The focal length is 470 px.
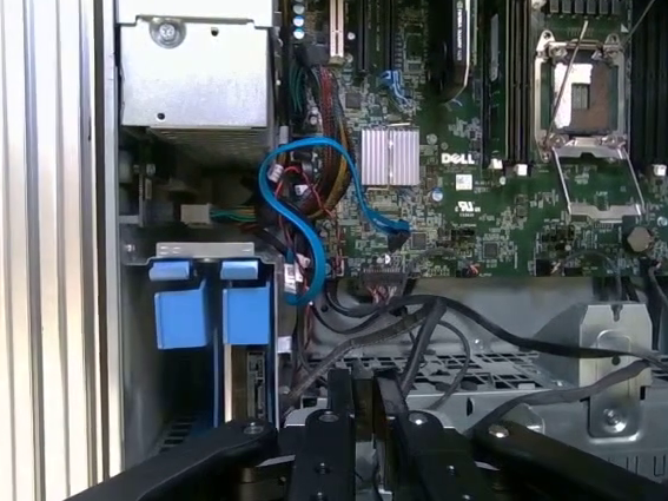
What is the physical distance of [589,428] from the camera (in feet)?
0.979

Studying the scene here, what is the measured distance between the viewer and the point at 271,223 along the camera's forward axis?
29.6 cm

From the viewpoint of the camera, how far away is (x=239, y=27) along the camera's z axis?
19.9 centimetres

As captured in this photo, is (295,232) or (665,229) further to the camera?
(665,229)

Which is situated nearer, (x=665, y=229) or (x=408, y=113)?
(x=408, y=113)

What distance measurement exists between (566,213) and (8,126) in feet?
1.429

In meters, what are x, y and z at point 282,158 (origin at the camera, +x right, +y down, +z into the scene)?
(-0.034, -0.060, 0.305)

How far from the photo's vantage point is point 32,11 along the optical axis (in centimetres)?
33.8

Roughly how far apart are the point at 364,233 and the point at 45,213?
0.242m

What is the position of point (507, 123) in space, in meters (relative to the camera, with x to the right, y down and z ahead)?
(0.131, -0.096, 0.354)

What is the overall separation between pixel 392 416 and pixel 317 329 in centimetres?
24.6

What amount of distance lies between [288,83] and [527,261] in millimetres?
231

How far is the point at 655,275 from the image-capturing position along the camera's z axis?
1.265 feet

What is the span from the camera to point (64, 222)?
346 mm

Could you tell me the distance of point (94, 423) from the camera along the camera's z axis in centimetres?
35.4

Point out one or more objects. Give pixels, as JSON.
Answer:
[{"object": "blue cable", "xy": [296, 221]}]

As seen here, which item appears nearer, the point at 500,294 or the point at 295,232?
the point at 295,232

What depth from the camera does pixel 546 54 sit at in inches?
14.38
